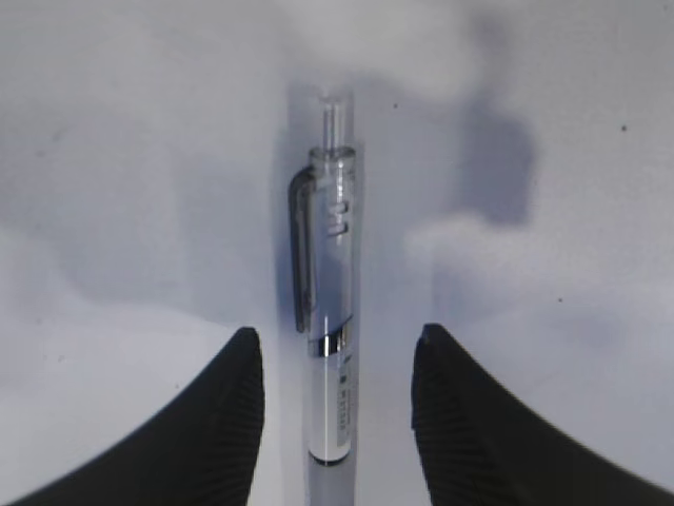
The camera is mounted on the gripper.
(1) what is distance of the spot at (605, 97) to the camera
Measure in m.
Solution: about 0.117 metres
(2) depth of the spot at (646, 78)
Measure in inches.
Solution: about 4.5 inches
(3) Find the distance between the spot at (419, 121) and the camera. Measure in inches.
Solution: about 4.7 inches
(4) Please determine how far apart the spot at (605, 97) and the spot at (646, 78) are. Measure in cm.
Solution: about 0.9 centimetres
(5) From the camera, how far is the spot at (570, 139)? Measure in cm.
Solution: about 12.0 centimetres
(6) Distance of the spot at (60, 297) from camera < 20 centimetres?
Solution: yes
